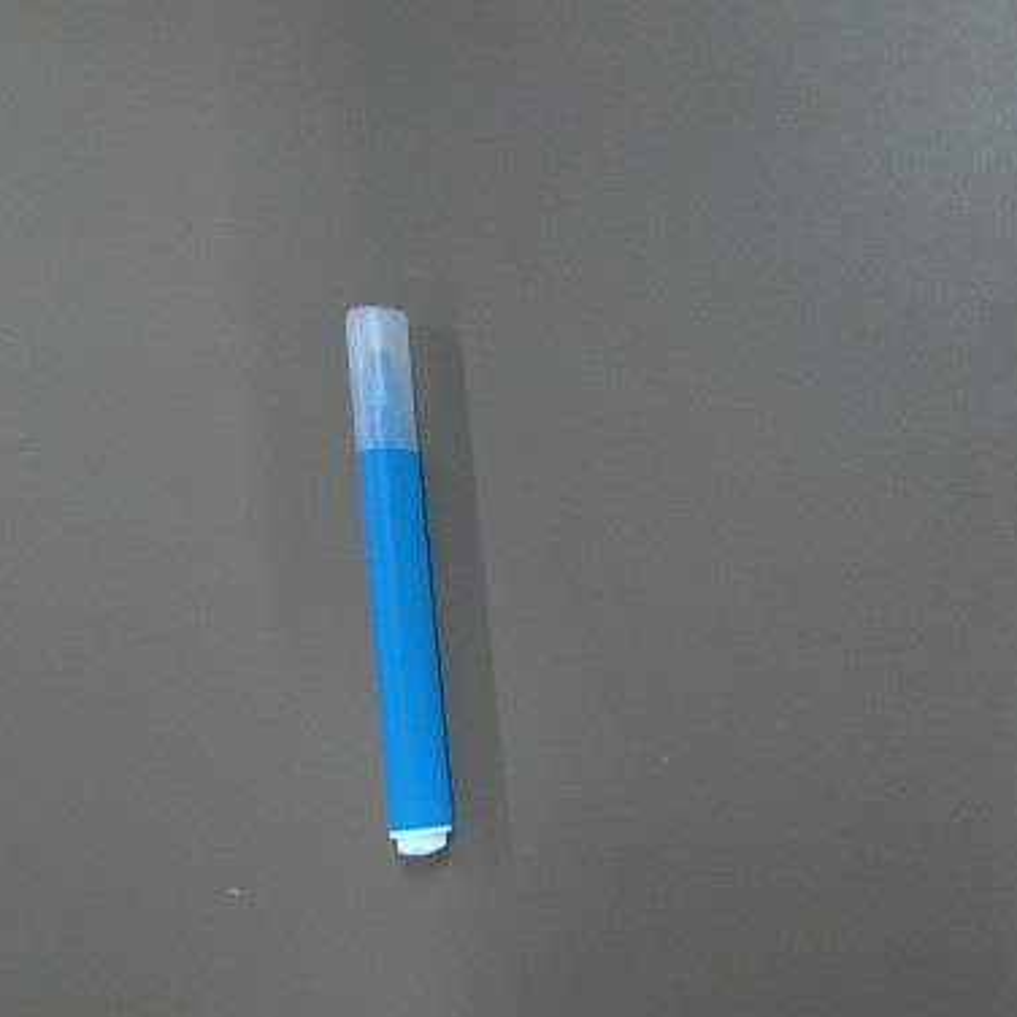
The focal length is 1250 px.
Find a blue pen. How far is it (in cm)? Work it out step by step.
Pixel: (388, 458)
Edge pixels: (376, 305), (423, 852)
Span in pixels = sqrt((423 - 376)**2 + (852 - 305)**2) = 549 px
Real span ~ 13.5 cm
Distance = focal length * real span / span in pixels = 1250 * 13.5 / 549 = 30.7 cm
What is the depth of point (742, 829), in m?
0.294
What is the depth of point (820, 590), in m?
0.293
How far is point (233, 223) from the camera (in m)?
0.329
